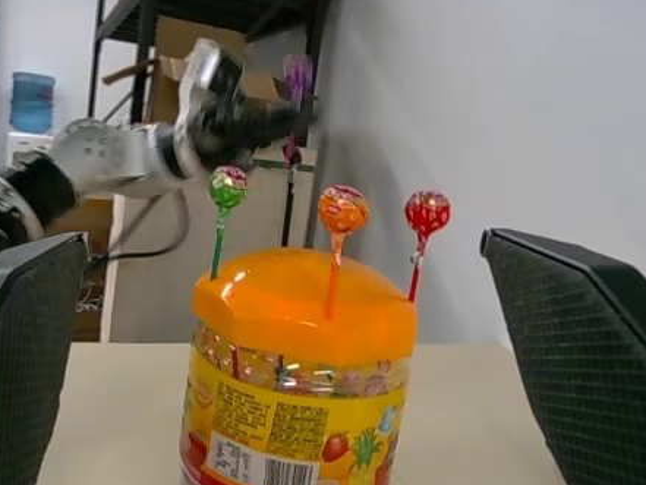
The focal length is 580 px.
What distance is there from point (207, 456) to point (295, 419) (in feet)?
0.197

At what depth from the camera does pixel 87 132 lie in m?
0.427

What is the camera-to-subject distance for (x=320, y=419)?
12.40 inches

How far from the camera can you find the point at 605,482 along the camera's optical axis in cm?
7.5

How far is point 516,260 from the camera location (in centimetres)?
9.6

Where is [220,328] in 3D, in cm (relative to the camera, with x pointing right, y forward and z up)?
(-5.9, 32.6, -4.9)

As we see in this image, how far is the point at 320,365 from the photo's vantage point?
311 mm

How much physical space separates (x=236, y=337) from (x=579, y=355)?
25.8 cm

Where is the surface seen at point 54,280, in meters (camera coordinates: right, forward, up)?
(-0.039, 0.082, -0.006)

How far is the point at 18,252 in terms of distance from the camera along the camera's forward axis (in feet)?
0.263

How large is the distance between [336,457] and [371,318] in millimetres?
78

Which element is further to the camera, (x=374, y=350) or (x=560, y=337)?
(x=374, y=350)

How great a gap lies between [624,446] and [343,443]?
266 mm

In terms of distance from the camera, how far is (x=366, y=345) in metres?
0.313

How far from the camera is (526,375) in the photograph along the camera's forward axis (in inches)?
3.68

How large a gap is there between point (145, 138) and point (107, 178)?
0.045m

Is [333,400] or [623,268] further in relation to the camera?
[333,400]

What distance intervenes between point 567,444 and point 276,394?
9.62 inches

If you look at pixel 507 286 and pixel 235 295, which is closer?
pixel 507 286

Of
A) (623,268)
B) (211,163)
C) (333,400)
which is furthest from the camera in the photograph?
(211,163)

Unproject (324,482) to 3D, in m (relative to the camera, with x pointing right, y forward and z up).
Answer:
(0.000, 0.321, -0.130)

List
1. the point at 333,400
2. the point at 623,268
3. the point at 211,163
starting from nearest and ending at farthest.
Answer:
the point at 623,268 < the point at 333,400 < the point at 211,163

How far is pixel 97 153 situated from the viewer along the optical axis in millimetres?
424
